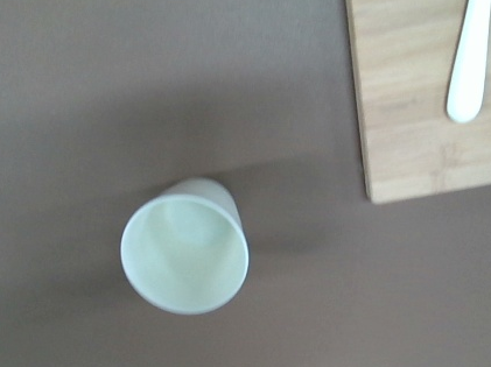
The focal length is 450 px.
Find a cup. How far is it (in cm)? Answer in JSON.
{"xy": [183, 244], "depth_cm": 33.8}
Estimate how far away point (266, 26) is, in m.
0.292
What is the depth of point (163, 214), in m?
0.333
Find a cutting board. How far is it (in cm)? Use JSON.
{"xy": [406, 14], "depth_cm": 27.7}
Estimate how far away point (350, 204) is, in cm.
34.1
